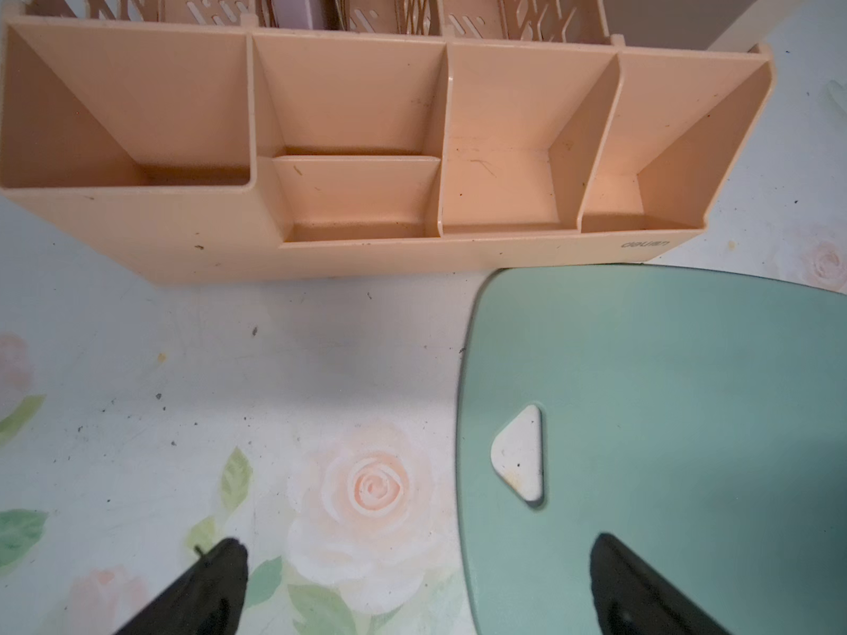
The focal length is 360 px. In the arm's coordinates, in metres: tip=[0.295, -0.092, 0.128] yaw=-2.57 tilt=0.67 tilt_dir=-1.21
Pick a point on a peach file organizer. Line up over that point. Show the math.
Peach file organizer: pixel (360, 164)
Where the gripper would land: (388, 460)
Gap right in the picture ~ -0.020 m
Gap up in the picture ~ 0.133 m
Picture right, in the arm's axes = (cos(yaw), sin(yaw)) = (cos(-2.57), sin(-2.57)) = (-0.841, -0.541)
Picture up, in the arm's axes = (-sin(yaw), cos(yaw)) = (0.541, -0.841)
Move = gap right * picture right + gap up * picture up = -0.020 * (-0.841, -0.541) + 0.133 * (0.541, -0.841) = (0.089, -0.101) m
Target = tip + move = (0.295, -0.092) + (0.089, -0.101) = (0.384, -0.193) m
Length of the move = sqrt(0.089**2 + (-0.101)**2) = 0.135 m
Lined up to begin with (within 0.02 m)? 0.135 >= 0.02, so no
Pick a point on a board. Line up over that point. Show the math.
Board: pixel (691, 411)
Where the gripper would land: (388, 460)
Gap right in the picture ~ 0.205 m
Gap up in the picture ~ 0.024 m
Picture right, in the arm's axes = (cos(yaw), sin(yaw)) = (cos(-2.57), sin(-2.57)) = (-0.841, -0.541)
Picture up, in the arm's axes = (-sin(yaw), cos(yaw)) = (0.541, -0.841)
Move = gap right * picture right + gap up * picture up = 0.205 * (-0.841, -0.541) + 0.024 * (0.541, -0.841) = (-0.159, -0.131) m
Target = tip + move = (0.295, -0.092) + (-0.159, -0.131) = (0.136, -0.223) m
Length of the move = sqrt((-0.159)**2 + (-0.131)**2) = 0.206 m
Lined up to begin with (within 0.02 m)? 0.206 >= 0.02, so no
